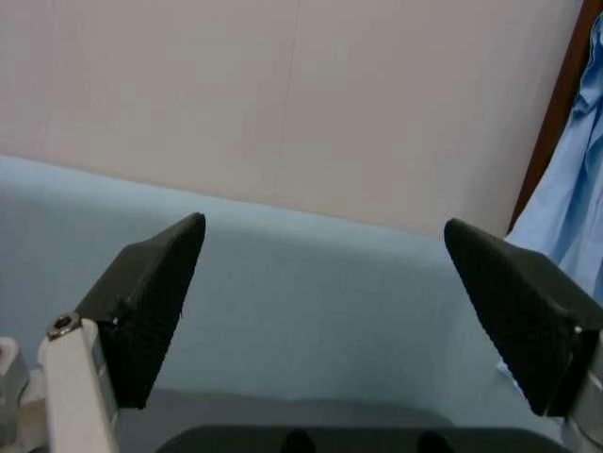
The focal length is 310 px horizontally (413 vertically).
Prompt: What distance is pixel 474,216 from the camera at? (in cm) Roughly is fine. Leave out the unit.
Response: 90

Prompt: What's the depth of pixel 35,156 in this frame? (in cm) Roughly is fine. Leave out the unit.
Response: 71

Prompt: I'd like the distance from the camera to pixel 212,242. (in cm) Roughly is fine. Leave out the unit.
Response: 75

